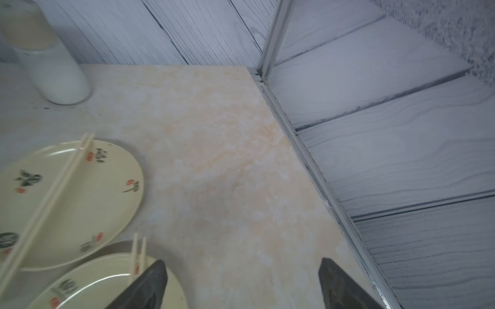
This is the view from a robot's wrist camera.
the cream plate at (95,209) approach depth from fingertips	10.3 cm
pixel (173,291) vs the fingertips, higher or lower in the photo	lower
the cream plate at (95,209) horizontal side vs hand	left
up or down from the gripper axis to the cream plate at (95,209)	down
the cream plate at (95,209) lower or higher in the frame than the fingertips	higher
